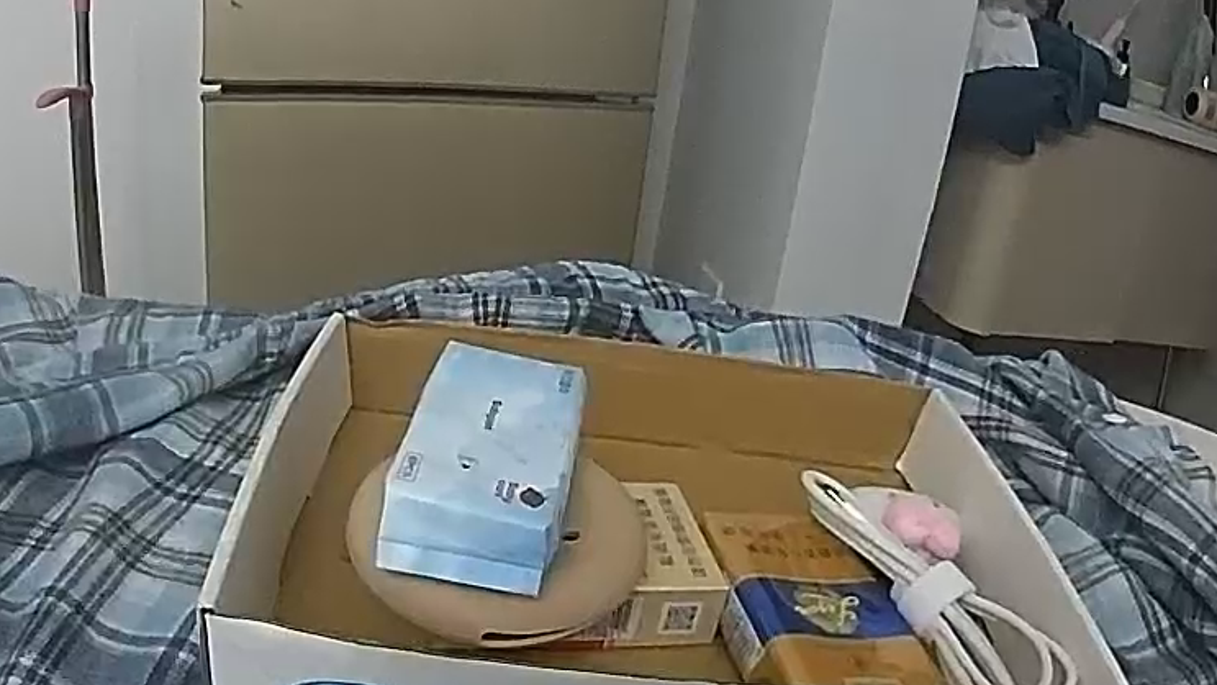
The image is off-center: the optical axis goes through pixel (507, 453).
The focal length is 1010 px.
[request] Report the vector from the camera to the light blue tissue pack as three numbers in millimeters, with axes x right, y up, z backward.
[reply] (-8, -2, -246)
